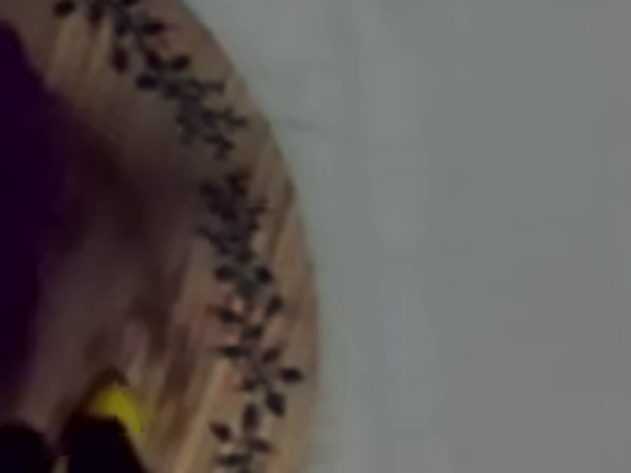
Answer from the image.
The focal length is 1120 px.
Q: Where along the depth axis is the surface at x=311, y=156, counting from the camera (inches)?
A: Approx. 14.1 inches
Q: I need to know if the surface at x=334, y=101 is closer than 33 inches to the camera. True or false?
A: True
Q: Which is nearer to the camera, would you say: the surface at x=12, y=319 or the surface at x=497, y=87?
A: The surface at x=12, y=319
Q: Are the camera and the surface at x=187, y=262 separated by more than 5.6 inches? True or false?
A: True
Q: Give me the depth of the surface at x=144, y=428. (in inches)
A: Approx. 13.0 inches
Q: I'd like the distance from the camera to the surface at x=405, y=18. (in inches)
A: Approx. 14.6 inches
